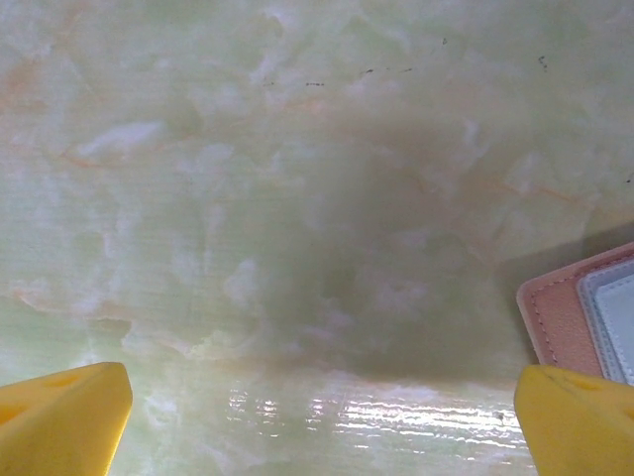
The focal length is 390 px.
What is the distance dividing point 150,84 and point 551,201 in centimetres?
13.0

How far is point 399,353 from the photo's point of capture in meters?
0.122

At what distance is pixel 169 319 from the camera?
129 millimetres

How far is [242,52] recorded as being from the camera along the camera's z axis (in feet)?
0.400

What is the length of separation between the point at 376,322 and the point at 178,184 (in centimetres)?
7.7

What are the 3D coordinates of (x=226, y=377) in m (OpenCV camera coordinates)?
(-0.030, 0.046, 0.128)

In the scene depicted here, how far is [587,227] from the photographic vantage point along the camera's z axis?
0.115 metres

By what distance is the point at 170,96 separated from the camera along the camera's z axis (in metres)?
0.125

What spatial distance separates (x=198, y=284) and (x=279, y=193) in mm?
40

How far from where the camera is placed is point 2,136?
0.431ft

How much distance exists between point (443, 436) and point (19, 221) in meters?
0.158

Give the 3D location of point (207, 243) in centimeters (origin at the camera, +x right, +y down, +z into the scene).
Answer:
(-3.6, 0.2, 12.6)

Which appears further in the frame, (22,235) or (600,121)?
(22,235)

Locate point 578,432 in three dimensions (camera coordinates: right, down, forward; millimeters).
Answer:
(48, 36, 71)

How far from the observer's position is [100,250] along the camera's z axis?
0.130 m

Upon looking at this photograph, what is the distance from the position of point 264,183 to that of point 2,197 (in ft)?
0.303

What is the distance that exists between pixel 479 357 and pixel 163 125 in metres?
0.124

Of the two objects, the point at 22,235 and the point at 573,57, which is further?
the point at 22,235

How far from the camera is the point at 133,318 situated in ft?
0.428

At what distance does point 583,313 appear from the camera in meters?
0.114
